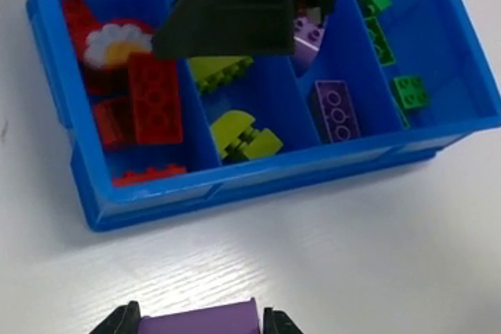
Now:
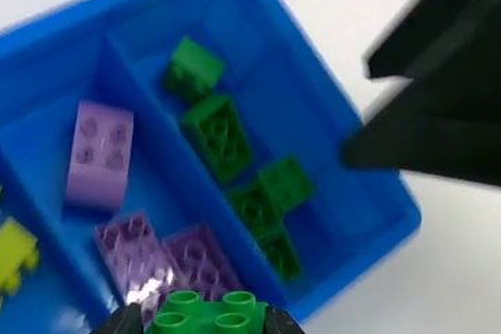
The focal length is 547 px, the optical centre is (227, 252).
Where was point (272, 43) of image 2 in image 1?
out of view
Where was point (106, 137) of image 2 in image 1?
hidden
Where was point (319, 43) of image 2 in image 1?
hidden
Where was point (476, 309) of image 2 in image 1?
out of view
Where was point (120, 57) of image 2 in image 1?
out of view
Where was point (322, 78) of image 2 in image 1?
[461, 15]
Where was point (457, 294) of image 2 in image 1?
out of view
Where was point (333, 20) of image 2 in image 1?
hidden
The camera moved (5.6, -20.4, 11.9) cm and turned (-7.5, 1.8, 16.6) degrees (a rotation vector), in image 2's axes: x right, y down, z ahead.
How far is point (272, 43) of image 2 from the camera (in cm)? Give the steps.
Match in image 1: out of view, so can't triangulate
Estimated depth ≈ 32.1 cm
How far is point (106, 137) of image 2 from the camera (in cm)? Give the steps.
Match in image 1: hidden, so can't triangulate
Estimated depth ≈ 30.4 cm
